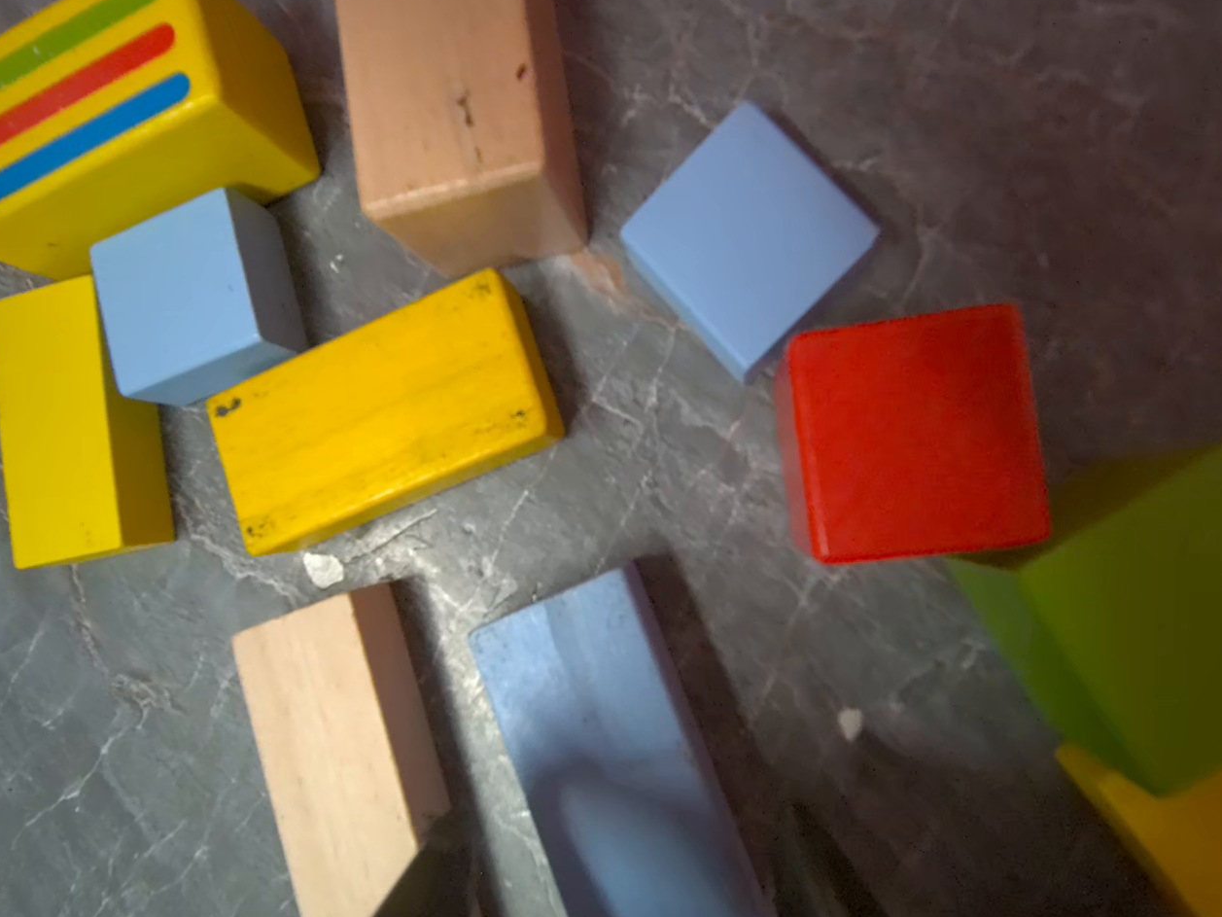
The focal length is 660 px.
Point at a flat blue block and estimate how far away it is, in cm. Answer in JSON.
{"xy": [746, 235], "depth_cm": 10.3}
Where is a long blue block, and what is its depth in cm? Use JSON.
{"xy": [585, 707], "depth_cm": 10.5}
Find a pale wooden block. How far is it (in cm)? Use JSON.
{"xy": [332, 746], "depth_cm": 11.2}
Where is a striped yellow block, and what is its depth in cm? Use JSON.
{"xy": [99, 110], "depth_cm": 10.8}
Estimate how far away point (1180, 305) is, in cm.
10.6
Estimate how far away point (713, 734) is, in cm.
11.6
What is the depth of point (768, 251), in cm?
10.3
